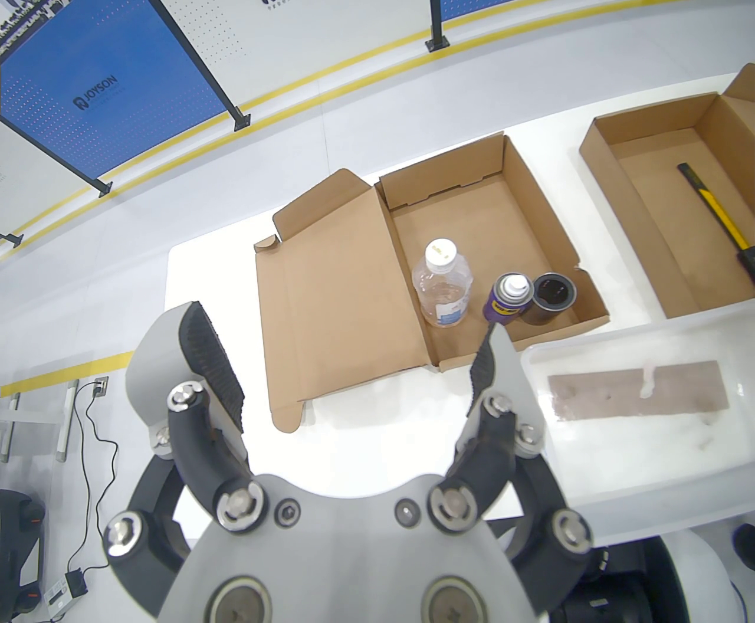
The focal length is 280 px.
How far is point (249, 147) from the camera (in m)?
1.969
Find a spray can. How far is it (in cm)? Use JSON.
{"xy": [507, 297], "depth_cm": 32.5}
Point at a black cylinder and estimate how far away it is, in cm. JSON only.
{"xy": [551, 297], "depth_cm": 34.9}
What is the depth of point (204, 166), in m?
2.052
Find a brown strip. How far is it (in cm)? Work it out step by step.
Position in the image: (637, 390)
Edge pixels: (635, 368), (640, 416)
Apparent span = sqrt((640 - 635)^2 + (416 - 368)^2) = 48 px
Real span ≈ 6.0 cm
Depth = focal length * real span / apparent span = 280 * 6.0 / 48 = 35.0 cm
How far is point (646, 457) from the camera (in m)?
0.318
